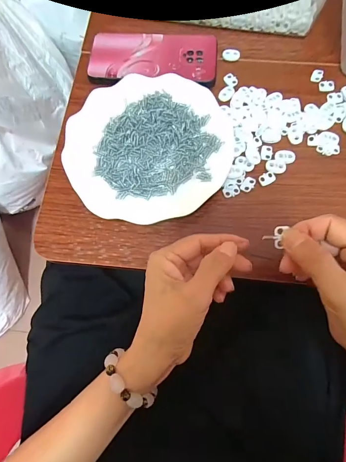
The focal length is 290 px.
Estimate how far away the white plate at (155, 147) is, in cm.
33.8
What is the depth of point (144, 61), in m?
0.379
